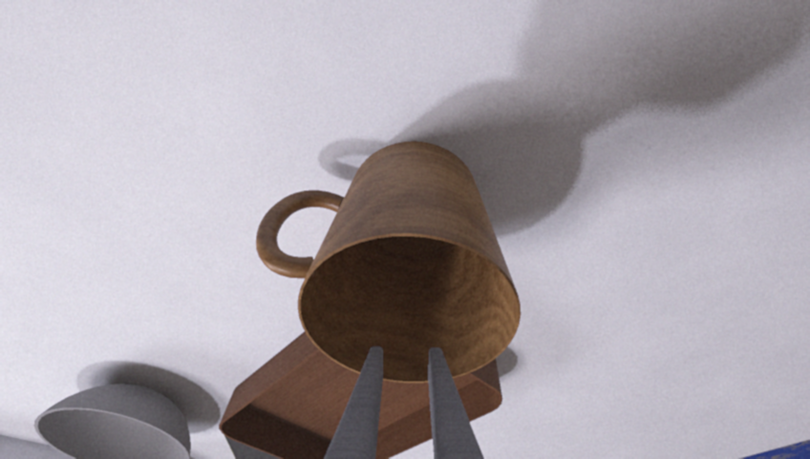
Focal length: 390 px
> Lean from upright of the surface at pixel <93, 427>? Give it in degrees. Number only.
38
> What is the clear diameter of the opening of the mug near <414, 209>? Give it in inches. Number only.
3.7
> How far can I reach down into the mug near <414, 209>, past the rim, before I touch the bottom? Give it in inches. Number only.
3.7
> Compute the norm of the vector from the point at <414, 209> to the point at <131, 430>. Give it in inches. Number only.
18.7
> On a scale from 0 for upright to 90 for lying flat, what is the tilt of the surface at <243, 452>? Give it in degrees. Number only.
90
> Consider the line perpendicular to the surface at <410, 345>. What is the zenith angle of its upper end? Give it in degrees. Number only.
85
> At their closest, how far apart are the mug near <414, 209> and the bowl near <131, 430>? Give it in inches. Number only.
10.8
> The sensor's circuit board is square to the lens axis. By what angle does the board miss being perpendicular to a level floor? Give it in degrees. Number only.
53
